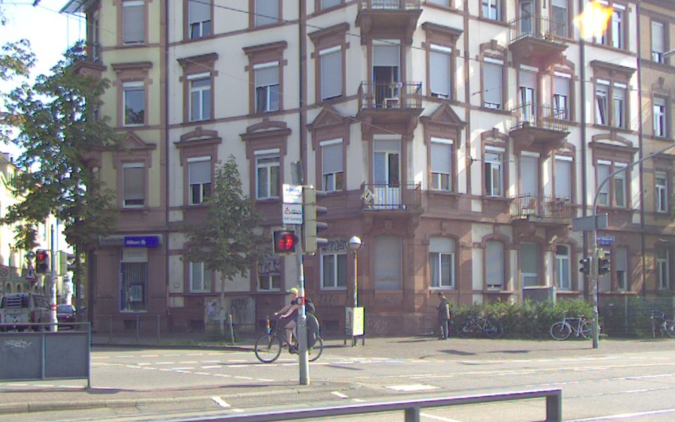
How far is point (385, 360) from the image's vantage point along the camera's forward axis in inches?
612

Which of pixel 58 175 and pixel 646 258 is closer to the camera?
pixel 58 175

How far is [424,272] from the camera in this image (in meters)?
27.4

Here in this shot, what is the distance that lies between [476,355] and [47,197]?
704 inches

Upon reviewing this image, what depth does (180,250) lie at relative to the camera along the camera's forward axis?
26026 mm

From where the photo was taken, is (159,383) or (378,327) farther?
(378,327)

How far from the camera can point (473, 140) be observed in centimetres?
2947

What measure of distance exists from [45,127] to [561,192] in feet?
71.2

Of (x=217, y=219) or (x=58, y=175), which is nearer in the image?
(x=217, y=219)

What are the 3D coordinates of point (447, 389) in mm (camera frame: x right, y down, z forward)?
(1733, 2699, 10848)

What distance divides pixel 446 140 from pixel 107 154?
49.7 ft

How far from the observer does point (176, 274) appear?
30.6m

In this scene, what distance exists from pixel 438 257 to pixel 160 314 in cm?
1237

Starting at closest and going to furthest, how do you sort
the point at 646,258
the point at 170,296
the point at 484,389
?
the point at 484,389 → the point at 170,296 → the point at 646,258

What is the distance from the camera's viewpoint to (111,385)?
33.9ft

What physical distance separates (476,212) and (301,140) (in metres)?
7.72

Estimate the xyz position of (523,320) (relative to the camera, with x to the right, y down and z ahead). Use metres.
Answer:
(6.97, 3.95, 26.29)

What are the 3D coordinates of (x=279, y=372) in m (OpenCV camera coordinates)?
(-1.10, 2.92, 12.87)

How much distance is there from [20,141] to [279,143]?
10.4m

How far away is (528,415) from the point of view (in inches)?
331

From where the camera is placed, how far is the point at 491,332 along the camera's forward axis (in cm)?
2577

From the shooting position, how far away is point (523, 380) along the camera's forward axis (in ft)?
39.2

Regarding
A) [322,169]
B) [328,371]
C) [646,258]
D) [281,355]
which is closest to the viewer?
[328,371]
